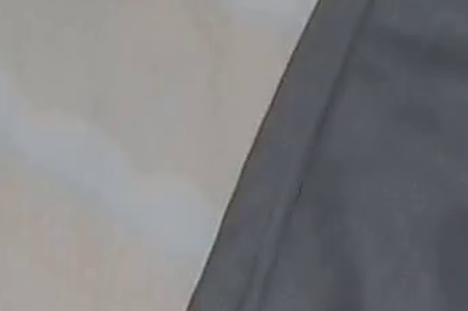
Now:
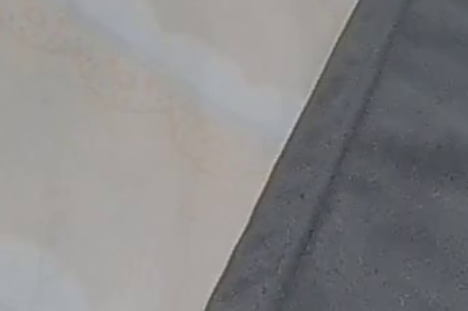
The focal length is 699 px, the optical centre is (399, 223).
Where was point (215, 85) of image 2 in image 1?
out of view
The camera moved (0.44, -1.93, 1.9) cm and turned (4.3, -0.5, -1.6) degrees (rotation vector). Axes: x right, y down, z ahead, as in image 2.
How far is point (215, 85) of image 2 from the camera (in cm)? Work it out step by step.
Same point in image 1: out of view, so can't triangulate
Depth ≈ 17.9 cm
